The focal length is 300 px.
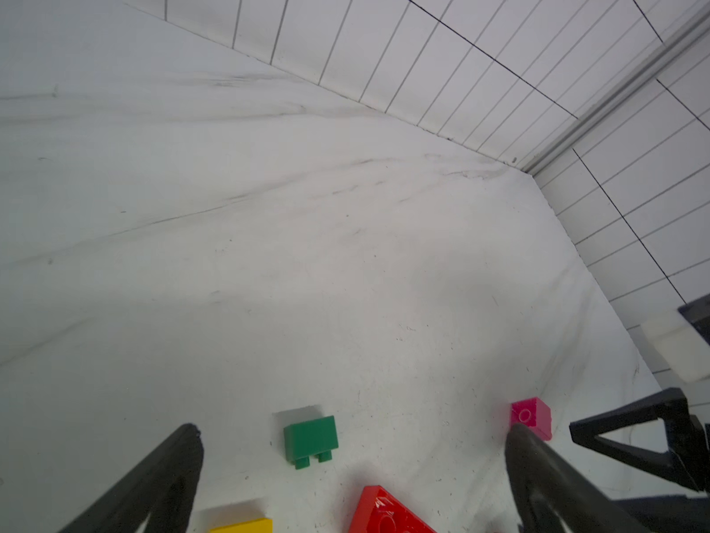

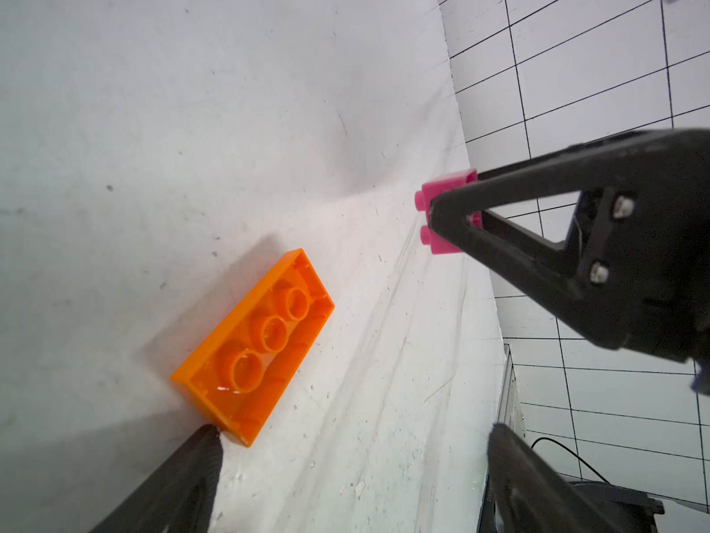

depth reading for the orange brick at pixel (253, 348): 0.104 metres
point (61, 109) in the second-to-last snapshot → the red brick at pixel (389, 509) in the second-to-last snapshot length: 0.358 metres
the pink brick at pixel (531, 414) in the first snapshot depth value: 0.296 metres
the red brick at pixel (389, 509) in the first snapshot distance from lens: 0.189 metres
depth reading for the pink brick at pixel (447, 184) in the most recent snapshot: 0.139 metres
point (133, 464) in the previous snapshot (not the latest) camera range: 0.155 metres
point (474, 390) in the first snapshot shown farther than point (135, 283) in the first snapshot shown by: 0.109 metres
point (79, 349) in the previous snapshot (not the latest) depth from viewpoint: 0.165 metres
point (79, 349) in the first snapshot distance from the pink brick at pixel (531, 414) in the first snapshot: 0.364 metres
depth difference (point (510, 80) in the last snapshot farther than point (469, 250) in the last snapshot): 0.358 metres
